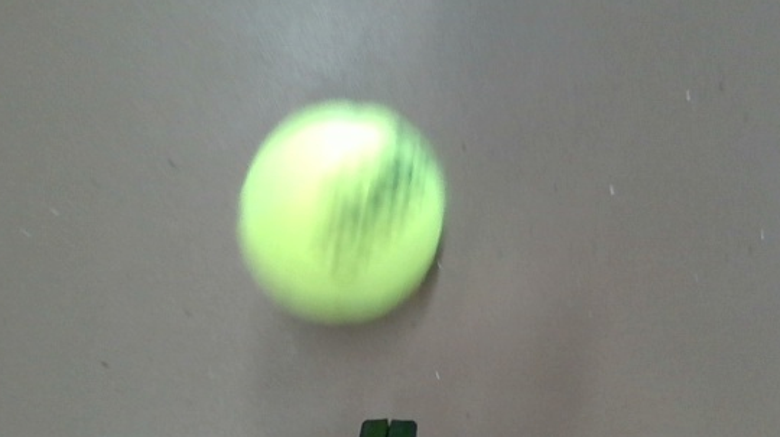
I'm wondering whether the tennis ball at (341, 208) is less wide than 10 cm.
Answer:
yes
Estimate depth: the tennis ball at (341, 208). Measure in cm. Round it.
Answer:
20 cm or so.
